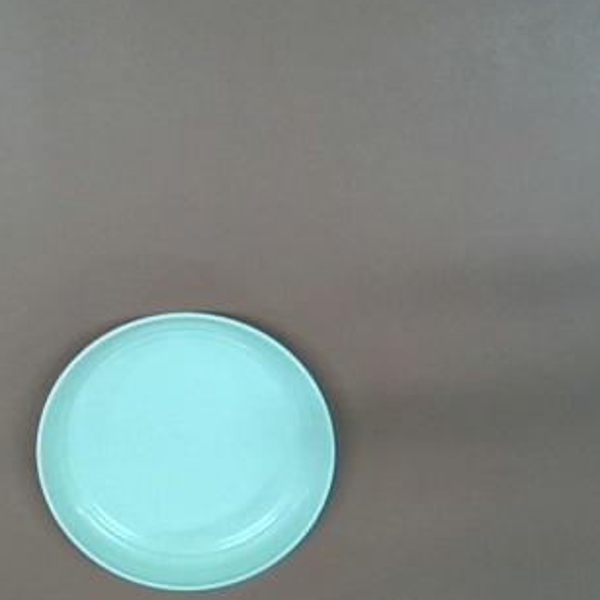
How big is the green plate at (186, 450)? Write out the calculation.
Physical size ≈ 20.0 cm
Opposite edges: (36, 452), (337, 452)
Apparent size = 337 - 36 = 301 px
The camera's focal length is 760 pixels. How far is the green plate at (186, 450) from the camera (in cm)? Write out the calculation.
Distance = focal length × physical size / apparent size = 760 × 20.0 / 301 = 50.5 cm
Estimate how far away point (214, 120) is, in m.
0.472
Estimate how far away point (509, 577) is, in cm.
55.7
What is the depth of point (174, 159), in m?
0.478
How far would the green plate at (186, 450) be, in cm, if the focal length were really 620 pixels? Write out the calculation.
Distance = focal length × physical size / apparent size = 620 × 20.0 / 301 = 41.2 cm
